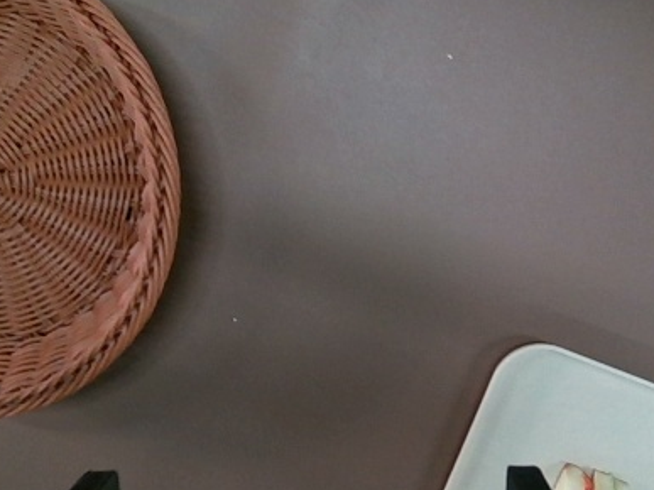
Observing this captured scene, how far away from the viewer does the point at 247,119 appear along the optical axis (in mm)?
425

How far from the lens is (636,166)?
15.91 inches

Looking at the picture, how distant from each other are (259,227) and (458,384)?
0.169 m

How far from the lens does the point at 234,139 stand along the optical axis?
42.7 centimetres

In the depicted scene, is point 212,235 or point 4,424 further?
point 4,424

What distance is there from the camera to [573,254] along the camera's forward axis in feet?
1.365

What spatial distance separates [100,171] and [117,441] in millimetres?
190

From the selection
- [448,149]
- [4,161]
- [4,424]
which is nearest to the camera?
[448,149]

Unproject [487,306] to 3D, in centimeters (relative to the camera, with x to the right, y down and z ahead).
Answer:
(10.6, 4.0, 42.7)

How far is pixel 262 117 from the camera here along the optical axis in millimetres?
424

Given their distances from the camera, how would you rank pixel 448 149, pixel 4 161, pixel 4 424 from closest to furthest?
pixel 448 149 → pixel 4 161 → pixel 4 424

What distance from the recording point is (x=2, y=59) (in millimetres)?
429

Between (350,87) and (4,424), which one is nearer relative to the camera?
(350,87)

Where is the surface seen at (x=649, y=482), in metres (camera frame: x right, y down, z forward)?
(0.217, 0.160, 0.430)

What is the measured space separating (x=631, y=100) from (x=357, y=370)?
24.7 cm

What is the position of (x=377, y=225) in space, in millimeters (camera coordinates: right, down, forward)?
(33, -13, 427)

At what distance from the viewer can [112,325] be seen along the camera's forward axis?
1.329 feet

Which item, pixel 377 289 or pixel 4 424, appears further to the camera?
pixel 4 424

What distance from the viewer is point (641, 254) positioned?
0.412 meters

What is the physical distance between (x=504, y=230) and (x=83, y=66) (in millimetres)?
288

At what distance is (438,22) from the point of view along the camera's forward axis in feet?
1.324

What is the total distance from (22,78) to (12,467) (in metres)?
0.273

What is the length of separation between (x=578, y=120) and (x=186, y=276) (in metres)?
0.274
